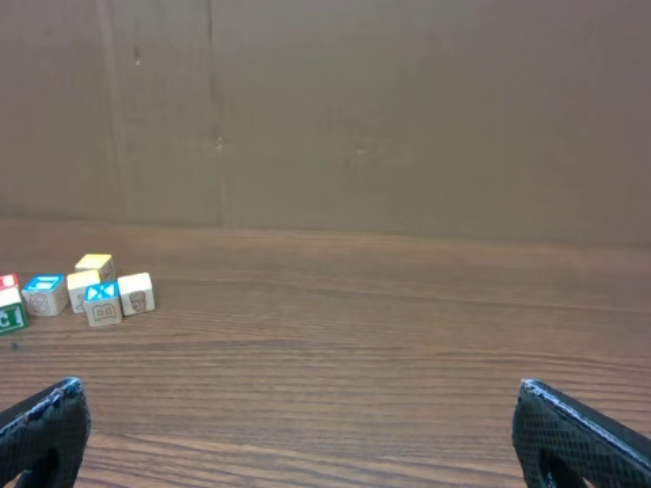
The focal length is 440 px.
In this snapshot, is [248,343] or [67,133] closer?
[248,343]

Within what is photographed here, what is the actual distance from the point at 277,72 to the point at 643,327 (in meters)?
0.492

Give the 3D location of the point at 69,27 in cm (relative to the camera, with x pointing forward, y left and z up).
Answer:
(53.8, 32.8, 27.8)

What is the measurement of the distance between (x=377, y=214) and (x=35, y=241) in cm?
46.9

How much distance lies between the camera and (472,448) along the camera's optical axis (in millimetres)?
313

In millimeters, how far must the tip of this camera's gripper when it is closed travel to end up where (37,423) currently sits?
49

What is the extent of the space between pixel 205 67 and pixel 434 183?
1.106 ft

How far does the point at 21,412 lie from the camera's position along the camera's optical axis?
71 millimetres

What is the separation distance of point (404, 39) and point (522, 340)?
36.3 centimetres

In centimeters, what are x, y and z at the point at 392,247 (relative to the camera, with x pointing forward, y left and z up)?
(59.6, -8.8, -0.4)

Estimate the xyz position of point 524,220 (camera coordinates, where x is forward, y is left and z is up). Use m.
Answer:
(0.618, -0.270, 0.033)

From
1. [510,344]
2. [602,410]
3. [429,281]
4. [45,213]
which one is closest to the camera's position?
[602,410]

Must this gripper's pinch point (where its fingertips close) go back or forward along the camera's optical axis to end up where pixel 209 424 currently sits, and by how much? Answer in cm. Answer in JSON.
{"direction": "forward", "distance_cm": 22.2}

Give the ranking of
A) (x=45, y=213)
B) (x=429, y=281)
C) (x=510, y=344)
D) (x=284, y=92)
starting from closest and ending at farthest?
1. (x=510, y=344)
2. (x=429, y=281)
3. (x=284, y=92)
4. (x=45, y=213)

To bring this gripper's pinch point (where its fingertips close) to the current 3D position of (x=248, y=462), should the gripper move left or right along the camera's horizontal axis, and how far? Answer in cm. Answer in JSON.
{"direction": "left", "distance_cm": 4.5}

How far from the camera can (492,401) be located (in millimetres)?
353

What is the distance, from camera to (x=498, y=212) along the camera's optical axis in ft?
2.014

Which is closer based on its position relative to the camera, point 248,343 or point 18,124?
point 248,343

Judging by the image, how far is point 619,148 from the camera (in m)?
0.573

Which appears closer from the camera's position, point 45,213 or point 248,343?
point 248,343

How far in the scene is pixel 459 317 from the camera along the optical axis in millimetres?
455

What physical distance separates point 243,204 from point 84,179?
0.239 m

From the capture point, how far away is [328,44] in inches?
21.08

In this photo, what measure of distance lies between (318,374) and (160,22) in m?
0.464

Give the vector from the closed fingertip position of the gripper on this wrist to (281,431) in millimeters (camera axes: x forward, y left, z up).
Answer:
(220, 26, -101)

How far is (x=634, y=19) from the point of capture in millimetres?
511

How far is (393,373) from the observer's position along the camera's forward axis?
0.377 m
